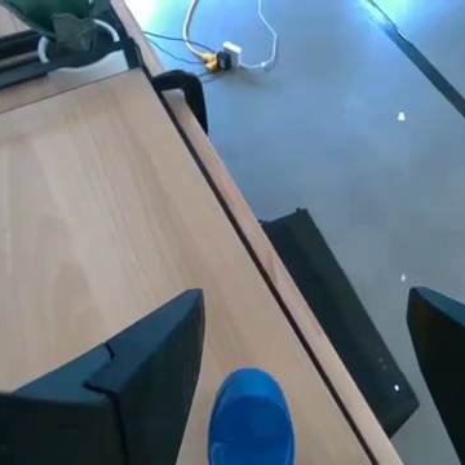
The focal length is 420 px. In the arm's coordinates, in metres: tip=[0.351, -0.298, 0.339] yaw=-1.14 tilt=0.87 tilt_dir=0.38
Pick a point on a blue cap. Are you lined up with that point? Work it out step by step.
Blue cap: pixel (248, 413)
Where the gripper would land, going straight down: (278, 382)
Offset right in the image ≈ -0.015 m
Offset up in the image ≈ -0.016 m
Image right, in the arm's axes = (cos(yaw), sin(yaw)) = (cos(-1.14), sin(-1.14)) = (0.418, -0.909)
Image up, in the arm's axes = (-sin(yaw), cos(yaw)) = (0.909, 0.418)
Move = offset right · image right + offset up · image up = -0.015 · (0.418, -0.909) + (-0.016) · (0.909, 0.418) = (-0.021, 0.007) m
Goal = tip + move = (0.351, -0.298) + (-0.021, 0.007) = (0.330, -0.291) m
Distance to move = √((-0.021)² + 0.007²) = 0.022 m
Lined up (within 0.02 m)? 0.022 ≥ 0.02, so no
